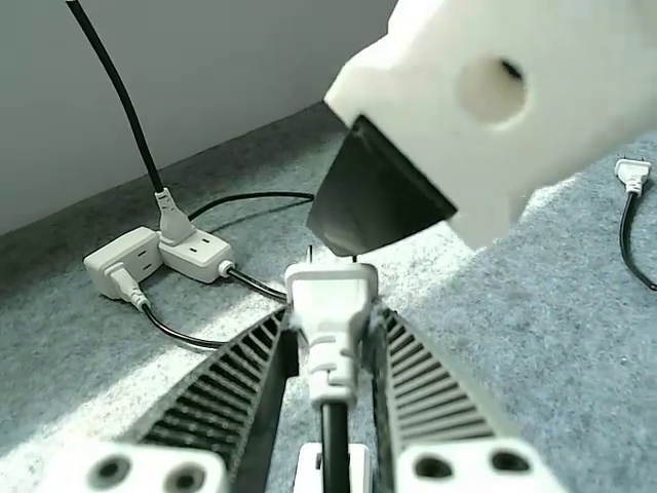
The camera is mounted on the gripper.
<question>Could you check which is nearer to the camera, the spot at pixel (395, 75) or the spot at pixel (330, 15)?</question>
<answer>the spot at pixel (395, 75)</answer>
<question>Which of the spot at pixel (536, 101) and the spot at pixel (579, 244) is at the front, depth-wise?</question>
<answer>the spot at pixel (536, 101)</answer>
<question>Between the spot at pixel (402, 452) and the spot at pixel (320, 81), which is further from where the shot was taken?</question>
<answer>the spot at pixel (320, 81)</answer>
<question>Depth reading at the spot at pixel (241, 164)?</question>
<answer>51.1 centimetres</answer>
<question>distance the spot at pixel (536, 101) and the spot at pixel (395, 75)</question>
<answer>2.2 centimetres</answer>
